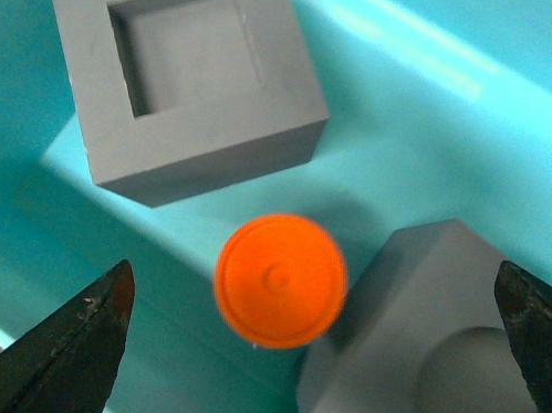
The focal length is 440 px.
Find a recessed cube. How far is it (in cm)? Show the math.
Position in the image: (198, 96)
Edges: (74, 95), (302, 39)
Size in pixels = √((302 − 74)² + (95 − 39)²) = 235 px
Real size ≈ 8.9 cm
Depth = focal length × real size ÷ size in pixels = 440 × 8.9 ÷ 235 = 16.7 cm
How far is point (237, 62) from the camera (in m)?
0.175
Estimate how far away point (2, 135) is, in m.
0.206
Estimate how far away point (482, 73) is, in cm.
25.0
